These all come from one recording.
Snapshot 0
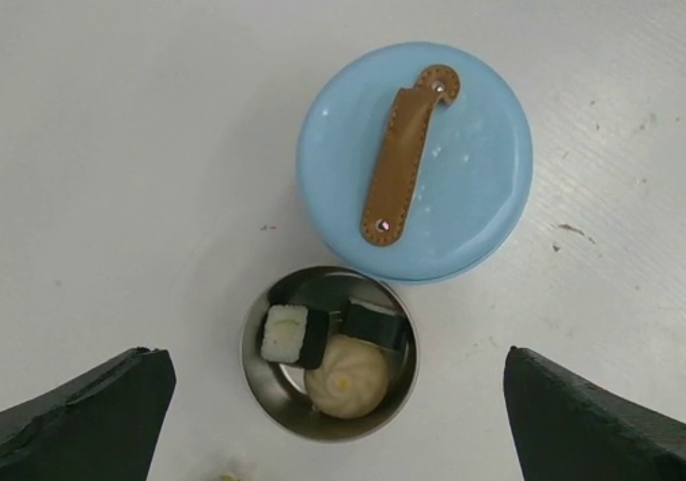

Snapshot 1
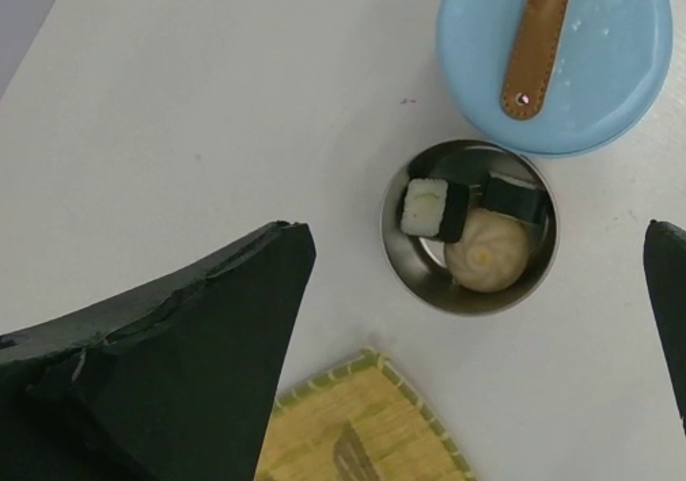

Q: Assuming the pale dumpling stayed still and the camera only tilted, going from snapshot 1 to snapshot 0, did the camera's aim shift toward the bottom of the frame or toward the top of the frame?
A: toward the top of the frame
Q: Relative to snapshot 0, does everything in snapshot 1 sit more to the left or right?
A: right
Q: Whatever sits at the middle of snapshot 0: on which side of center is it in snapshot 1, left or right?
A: right
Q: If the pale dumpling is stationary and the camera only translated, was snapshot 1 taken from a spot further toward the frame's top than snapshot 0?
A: no
